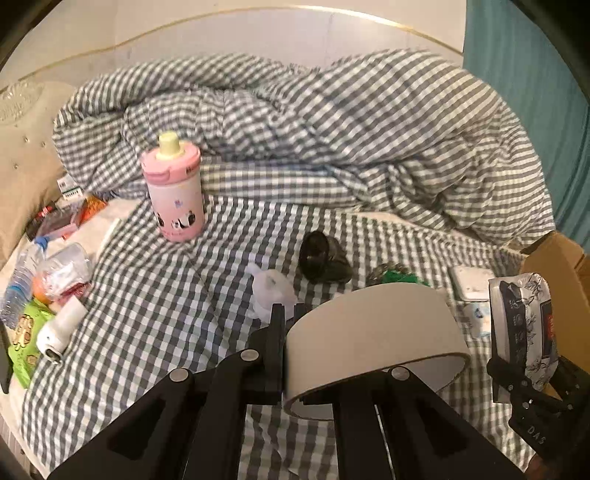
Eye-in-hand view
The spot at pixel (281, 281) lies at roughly 21.0 cm from the camera.
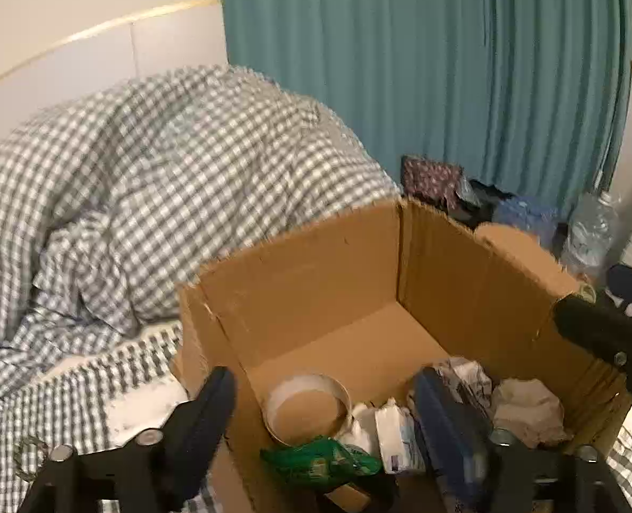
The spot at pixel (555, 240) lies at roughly 149.7 cm from the camera.
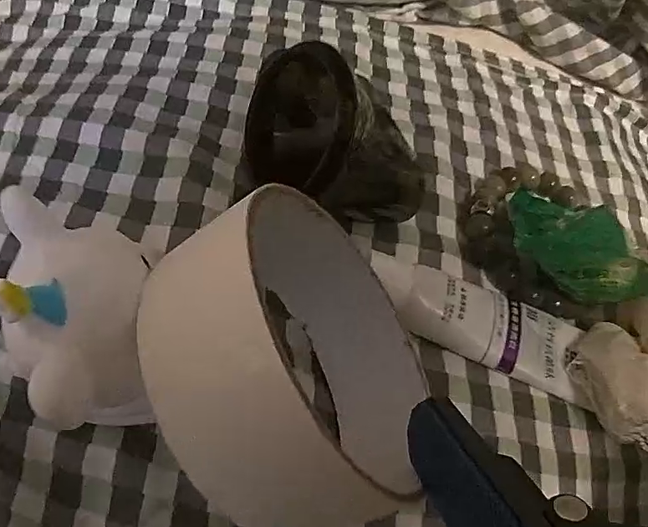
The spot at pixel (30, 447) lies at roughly 12.2 cm from the camera.
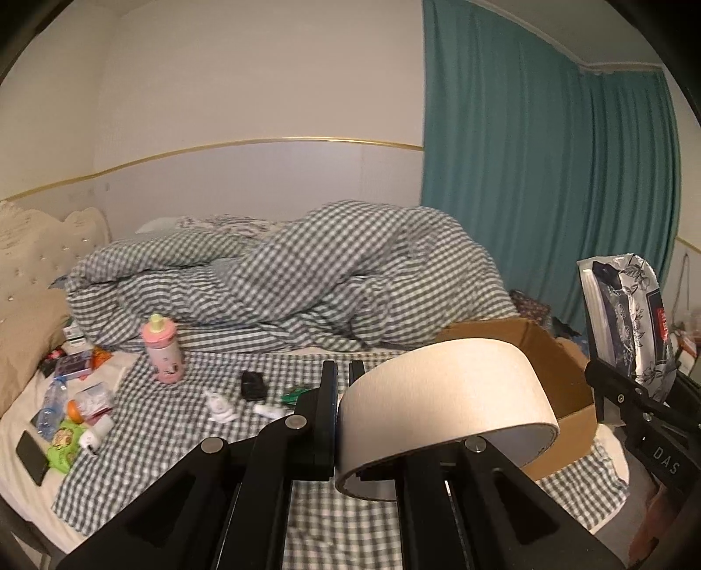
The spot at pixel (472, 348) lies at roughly 7.7 cm from the camera.
